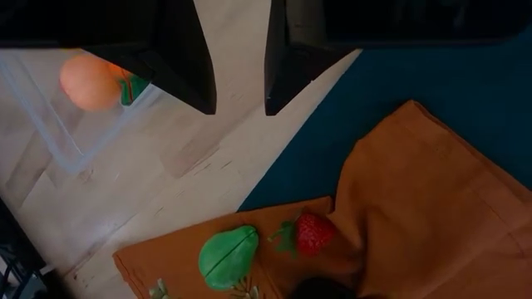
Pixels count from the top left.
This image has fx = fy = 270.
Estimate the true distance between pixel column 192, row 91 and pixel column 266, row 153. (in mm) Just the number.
160
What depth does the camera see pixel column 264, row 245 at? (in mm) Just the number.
252
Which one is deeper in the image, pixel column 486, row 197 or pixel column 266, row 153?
pixel column 266, row 153
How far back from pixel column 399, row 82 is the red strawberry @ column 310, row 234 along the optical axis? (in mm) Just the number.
28
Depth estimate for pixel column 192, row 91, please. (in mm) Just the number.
81
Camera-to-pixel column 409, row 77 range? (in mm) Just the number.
177
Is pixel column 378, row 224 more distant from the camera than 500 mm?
No.
